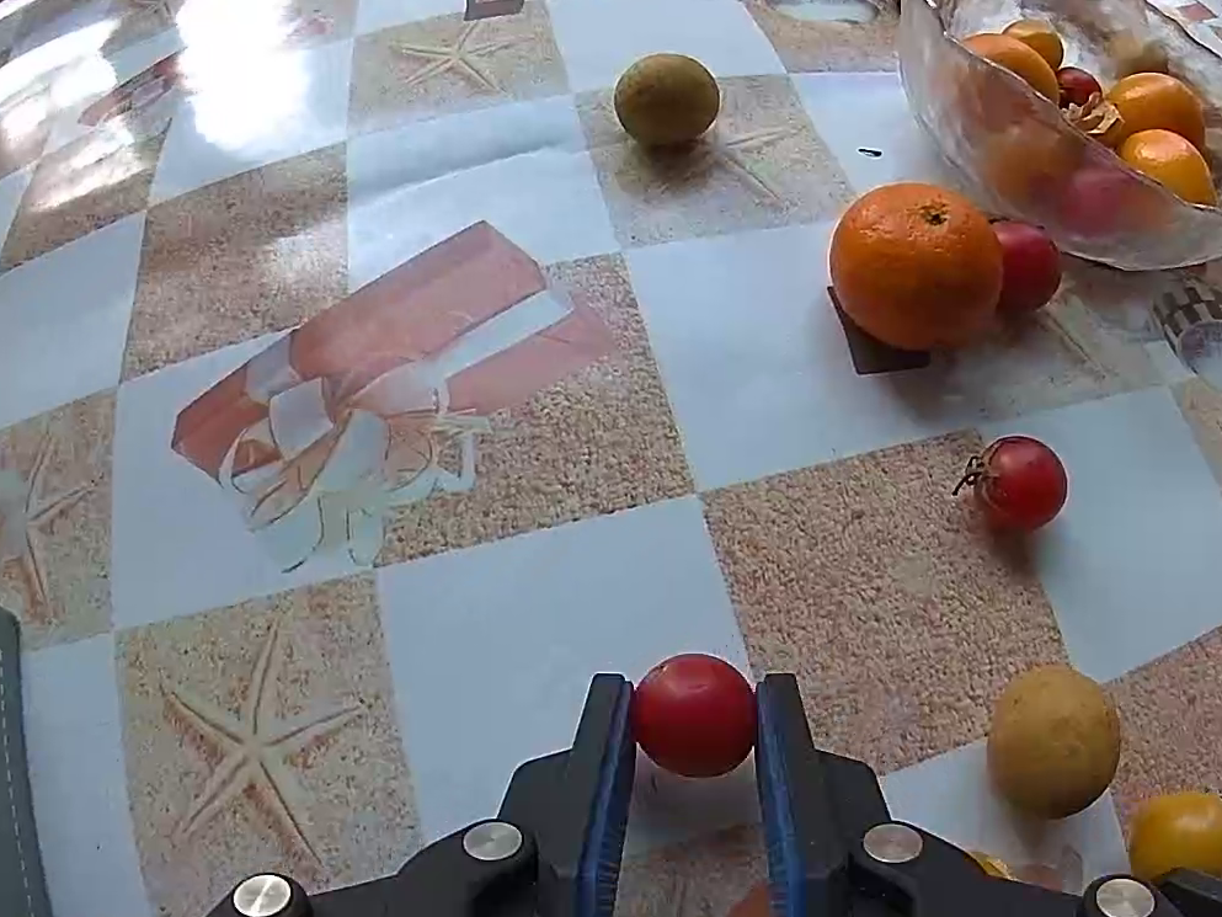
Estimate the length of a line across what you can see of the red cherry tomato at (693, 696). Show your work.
Physical span: about 1.9 cm
Edge pixels: (693, 654), (693, 776)
Span in the image = 776 - 654 = 122 px
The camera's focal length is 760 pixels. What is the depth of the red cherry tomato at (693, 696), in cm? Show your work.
Distance = focal length * physical span / span in the image = 760 * 1.9 / 122 = 11.8 cm
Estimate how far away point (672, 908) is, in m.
0.121
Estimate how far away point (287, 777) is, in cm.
12.2
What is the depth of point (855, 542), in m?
0.150
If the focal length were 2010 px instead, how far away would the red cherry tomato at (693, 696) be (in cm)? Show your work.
Distance = focal length * physical span / span in the image = 2010 * 1.9 / 122 = 31.3 cm
